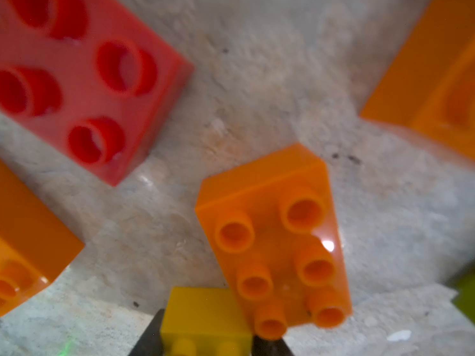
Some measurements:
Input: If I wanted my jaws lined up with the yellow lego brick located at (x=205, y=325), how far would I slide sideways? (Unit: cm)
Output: 0.2 centimetres to the left
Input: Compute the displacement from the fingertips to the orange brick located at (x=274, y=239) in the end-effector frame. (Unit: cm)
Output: 1.5 centimetres to the right, 5.5 centimetres up, 2.0 centimetres back
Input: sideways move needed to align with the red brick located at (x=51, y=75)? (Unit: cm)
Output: 3.2 centimetres to the left
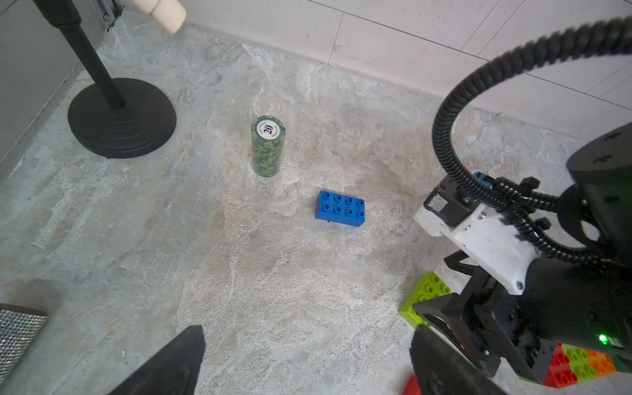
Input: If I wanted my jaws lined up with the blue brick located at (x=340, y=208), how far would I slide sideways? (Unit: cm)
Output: 4.2 centimetres to the right
